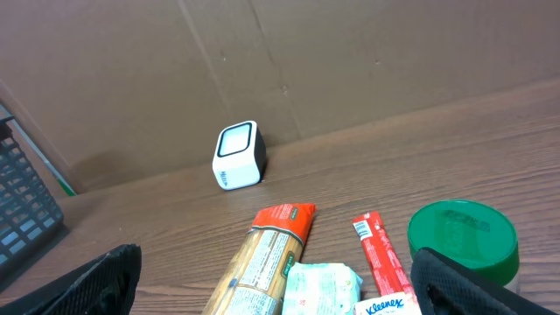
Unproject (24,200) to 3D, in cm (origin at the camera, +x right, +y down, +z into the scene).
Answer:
(-52.6, 9.3, 58.5)

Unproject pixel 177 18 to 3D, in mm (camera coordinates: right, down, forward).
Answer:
(-207, -283, 581)

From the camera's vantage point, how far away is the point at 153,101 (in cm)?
69.9

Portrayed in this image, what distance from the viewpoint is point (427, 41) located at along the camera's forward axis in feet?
1.636

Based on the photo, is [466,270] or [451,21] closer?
[466,270]

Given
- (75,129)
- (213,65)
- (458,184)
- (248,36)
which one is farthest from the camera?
(75,129)

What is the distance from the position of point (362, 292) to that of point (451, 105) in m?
0.423

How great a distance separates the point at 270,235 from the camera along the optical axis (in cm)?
34.0

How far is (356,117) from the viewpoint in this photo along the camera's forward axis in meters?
0.597

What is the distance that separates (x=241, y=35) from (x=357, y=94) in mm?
262

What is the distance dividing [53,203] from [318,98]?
647mm

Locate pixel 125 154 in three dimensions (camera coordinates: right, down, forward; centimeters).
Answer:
(-44.0, -0.5, 81.8)

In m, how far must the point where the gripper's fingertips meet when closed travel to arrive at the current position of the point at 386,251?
0.237

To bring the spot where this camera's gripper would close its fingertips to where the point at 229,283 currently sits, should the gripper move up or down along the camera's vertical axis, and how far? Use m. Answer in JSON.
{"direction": "down", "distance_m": 0.099}

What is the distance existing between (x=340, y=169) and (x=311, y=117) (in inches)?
7.13

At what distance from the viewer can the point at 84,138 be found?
2.713 ft

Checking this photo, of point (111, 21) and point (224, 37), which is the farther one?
point (111, 21)

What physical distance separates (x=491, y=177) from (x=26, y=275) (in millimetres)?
815

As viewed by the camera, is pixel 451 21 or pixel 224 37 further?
pixel 224 37

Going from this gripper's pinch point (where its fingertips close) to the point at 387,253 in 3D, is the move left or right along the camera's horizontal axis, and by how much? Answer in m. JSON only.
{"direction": "right", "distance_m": 0.113}

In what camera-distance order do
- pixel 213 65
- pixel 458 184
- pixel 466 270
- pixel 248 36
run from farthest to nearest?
pixel 213 65
pixel 248 36
pixel 458 184
pixel 466 270

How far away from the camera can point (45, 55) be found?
0.709m

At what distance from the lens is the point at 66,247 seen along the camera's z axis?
608mm

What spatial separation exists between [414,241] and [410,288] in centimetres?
7.8

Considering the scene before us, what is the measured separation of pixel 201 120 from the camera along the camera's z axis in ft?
2.275

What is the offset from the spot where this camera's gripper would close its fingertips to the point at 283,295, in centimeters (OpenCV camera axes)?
(0.7, 10.6, 19.1)

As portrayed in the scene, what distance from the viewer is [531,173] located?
1.053ft
